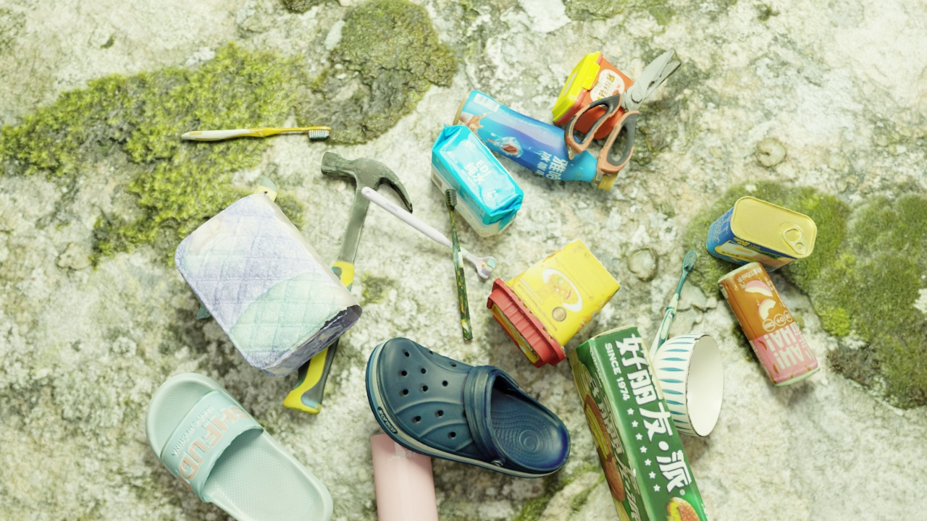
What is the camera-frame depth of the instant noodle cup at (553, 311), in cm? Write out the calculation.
Edges: (509, 336), (597, 259)
Actual size across the line of sight ≈ 13.6 cm
Apparent size = √((597 − 509)² + (336 − 259)²) = 117 px
Focal length ≈ 660 px
Distance = focal length × actual size ÷ apparent size = 660 × 13.6 ÷ 117 = 76.7 cm
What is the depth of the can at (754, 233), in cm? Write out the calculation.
Edges: (714, 221), (811, 253)
Actual size across the line of sight ≈ 12.7 cm
Apparent size = √((811 − 714)² + (253 − 221)²) = 102 px
Distance = focal length × actual size ÷ apparent size = 660 × 12.7 ÷ 102 = 82.2 cm
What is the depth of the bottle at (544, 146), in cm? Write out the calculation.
Edges: (461, 103), (612, 183)
Actual size across the line of sight ≈ 22.2 cm
Apparent size = √((612 − 461)² + (183 − 103)²) = 171 px
Distance = focal length × actual size ÷ apparent size = 660 × 22.2 ÷ 171 = 85.7 cm
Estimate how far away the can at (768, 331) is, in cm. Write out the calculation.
Edges: (737, 268), (800, 380)
Actual size across the line of sight ≈ 15.7 cm
Apparent size = √((800 − 737)² + (380 − 268)²) = 129 px
Distance = focal length × actual size ÷ apparent size = 660 × 15.7 ÷ 129 = 80.3 cm
